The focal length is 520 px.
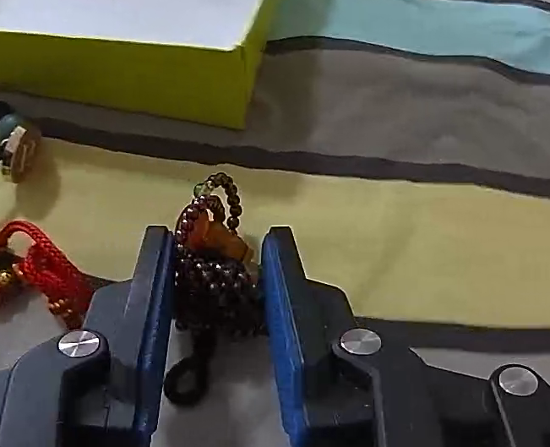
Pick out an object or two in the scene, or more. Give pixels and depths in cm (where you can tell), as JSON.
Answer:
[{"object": "green tray", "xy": [15, 52], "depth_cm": 14.7}, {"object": "dark brown bead bracelet", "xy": [217, 291]}, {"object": "striped bedspread", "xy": [429, 87], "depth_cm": 17.5}]

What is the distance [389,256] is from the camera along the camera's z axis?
0.477 feet

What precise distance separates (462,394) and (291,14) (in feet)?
0.533

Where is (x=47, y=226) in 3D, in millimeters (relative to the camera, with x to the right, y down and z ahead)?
(-68, 3, 147)

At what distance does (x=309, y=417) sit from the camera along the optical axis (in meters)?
0.072

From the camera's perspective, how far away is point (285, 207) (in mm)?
152

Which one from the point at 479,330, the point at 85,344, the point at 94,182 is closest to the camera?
the point at 85,344

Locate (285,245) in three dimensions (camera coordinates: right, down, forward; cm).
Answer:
(0.2, 0.5, 11.0)

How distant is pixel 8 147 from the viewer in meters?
0.141

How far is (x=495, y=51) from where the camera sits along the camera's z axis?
185mm

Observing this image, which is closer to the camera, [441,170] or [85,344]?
[85,344]

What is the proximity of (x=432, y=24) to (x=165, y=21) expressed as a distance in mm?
108

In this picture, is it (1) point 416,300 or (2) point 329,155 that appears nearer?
(1) point 416,300

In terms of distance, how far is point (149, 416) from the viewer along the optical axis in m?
0.071

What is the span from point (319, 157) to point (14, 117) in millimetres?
100

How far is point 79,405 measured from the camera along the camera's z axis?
0.070 m

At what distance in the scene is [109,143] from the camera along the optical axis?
0.162m

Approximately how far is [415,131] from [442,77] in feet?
0.095
